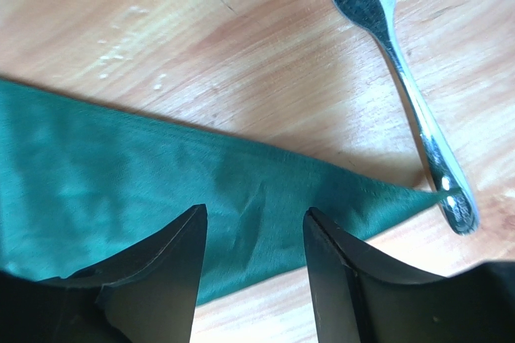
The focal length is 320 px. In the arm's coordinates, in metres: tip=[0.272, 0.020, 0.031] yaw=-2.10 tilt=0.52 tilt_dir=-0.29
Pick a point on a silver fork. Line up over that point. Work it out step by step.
Silver fork: at (418, 119)
Spot straight below the gripper: (257, 201)
Error right in the picture ≈ 0.071 m
Error up in the picture ≈ 0.043 m
Picture right, in the arm's axes = (cos(yaw), sin(yaw)) = (cos(-2.10), sin(-2.10)) = (-0.505, -0.863)
Picture up, in the arm's axes = (-sin(yaw), cos(yaw)) = (0.863, -0.505)
Move = error right · picture right + error up · picture up = 0.071 · (-0.505, -0.863) + 0.043 · (0.863, -0.505) = (0.001, -0.083) m
Target = tip + move = (0.272, 0.020) + (0.001, -0.083) = (0.273, -0.063) m
Distance to move = √(0.001² + (-0.083)²) = 0.083 m
Already lined up (within 0.02 m)? 0.083 ≥ 0.02, so no
